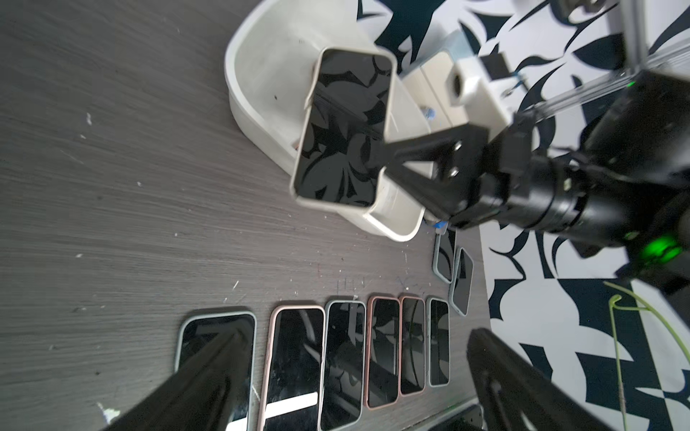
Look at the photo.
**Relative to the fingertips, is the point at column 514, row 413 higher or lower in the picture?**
lower

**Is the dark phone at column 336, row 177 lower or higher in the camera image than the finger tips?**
higher

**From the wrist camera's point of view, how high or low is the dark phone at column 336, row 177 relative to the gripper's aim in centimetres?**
up 2.0 centimetres

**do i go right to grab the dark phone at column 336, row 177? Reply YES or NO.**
NO

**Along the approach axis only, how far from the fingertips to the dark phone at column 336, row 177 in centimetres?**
12.4 centimetres

